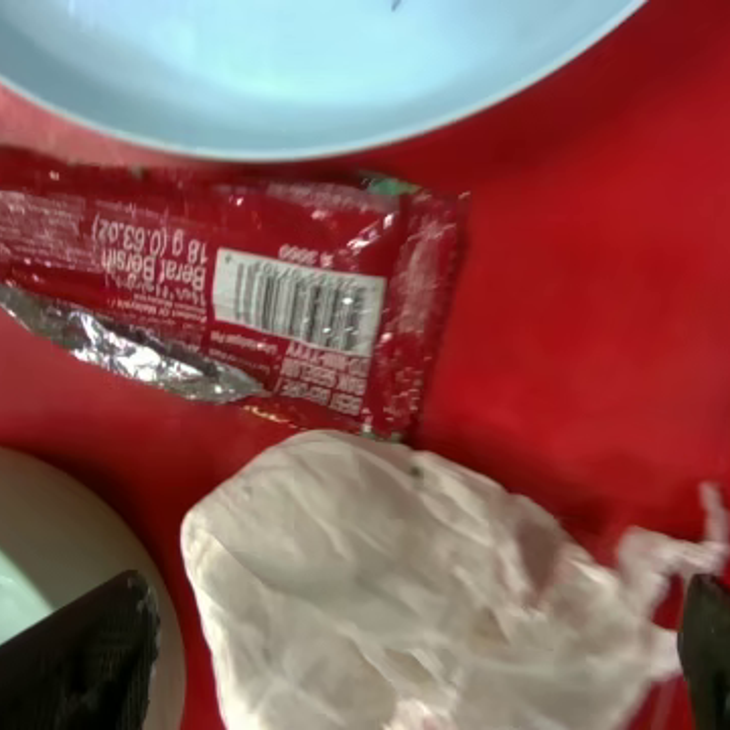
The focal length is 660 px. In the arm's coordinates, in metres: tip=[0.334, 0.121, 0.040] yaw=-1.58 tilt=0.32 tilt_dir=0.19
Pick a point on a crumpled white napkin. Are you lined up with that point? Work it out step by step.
Crumpled white napkin: at (386, 568)
Going straight down, the gripper lands at: (421, 571)
Gap right in the image ~ -0.006 m
Gap up in the image ~ 0.001 m
Image right, in the arm's axes = (cos(yaw), sin(yaw)) = (cos(-1.58), sin(-1.58)) = (-0.009, -1.000)
Image up, in the arm's axes = (-sin(yaw), cos(yaw)) = (1.000, -0.009)
Move = gap right * image right + gap up * image up = -0.006 * (-0.009, -1.000) + 0.001 * (1.000, -0.009) = (0.001, 0.006) m
Goal = tip + move = (0.334, 0.121) + (0.001, 0.006) = (0.335, 0.127) m
Length of the move = sqrt(0.001**2 + 0.006**2) = 0.006 m
Lined up (within 0.02 m)? 0.006 < 0.02, so yes
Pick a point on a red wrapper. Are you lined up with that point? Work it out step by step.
Red wrapper: at (142, 266)
Going straight down, the gripper lands at: (421, 571)
Gap right in the image ~ -0.055 m
Gap up in the image ~ 0.048 m
Image right, in the arm's axes = (cos(yaw), sin(yaw)) = (cos(-1.58), sin(-1.58)) = (-0.009, -1.000)
Image up, in the arm's axes = (-sin(yaw), cos(yaw)) = (1.000, -0.009)
Move = gap right * image right + gap up * image up = -0.055 * (-0.009, -1.000) + 0.048 * (1.000, -0.009) = (0.048, 0.055) m
Goal = tip + move = (0.334, 0.121) + (0.048, 0.055) = (0.382, 0.176) m
Length of the move = sqrt(0.048**2 + 0.055**2) = 0.073 m
Lined up (within 0.02 m)? 0.073 >= 0.02, so no
